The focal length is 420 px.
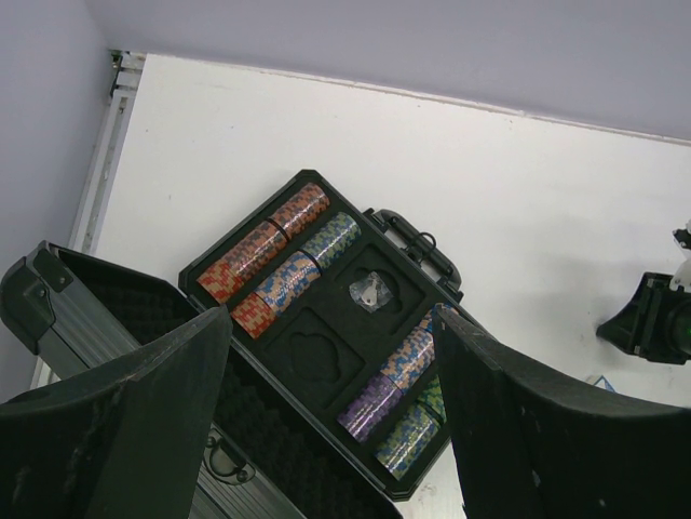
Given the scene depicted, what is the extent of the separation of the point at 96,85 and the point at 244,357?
43.3 centimetres

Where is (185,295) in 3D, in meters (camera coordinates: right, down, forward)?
(-0.174, 0.033, 0.449)

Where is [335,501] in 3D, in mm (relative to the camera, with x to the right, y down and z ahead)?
(-11, 204, 363)

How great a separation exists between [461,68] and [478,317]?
35.0 centimetres

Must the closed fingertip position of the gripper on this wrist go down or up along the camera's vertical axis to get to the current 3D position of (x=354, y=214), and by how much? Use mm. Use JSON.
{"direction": "up", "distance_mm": 78}

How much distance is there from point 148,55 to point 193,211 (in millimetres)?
249

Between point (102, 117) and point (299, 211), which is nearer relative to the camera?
point (299, 211)

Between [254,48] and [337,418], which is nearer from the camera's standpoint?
[337,418]

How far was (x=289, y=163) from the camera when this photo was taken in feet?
1.876

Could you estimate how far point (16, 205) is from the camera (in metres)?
0.434

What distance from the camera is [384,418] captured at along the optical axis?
1.441 ft

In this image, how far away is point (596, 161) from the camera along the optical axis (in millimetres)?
662

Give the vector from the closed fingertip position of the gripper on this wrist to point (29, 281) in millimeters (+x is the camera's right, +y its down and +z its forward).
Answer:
(-174, -9, 88)

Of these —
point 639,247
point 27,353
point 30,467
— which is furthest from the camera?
point 639,247

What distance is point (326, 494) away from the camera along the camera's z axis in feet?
1.194

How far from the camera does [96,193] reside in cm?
54.0

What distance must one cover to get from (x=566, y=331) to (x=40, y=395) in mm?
606

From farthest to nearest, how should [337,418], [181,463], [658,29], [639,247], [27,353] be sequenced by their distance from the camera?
[639,247] → [658,29] → [27,353] → [337,418] → [181,463]

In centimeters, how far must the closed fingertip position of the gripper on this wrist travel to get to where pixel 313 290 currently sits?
32.3

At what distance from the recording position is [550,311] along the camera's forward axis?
571 millimetres

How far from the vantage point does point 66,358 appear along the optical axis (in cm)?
23.3

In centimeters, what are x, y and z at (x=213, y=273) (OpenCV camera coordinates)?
(-14.2, 0.9, 44.5)

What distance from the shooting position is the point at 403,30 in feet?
1.774

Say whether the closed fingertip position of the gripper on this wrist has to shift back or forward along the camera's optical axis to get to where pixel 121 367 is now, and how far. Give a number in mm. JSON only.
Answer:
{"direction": "back", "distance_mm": 57}

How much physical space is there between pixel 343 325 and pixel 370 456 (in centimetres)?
13.6

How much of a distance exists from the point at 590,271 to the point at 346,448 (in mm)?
427

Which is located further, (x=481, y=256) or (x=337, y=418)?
(x=481, y=256)
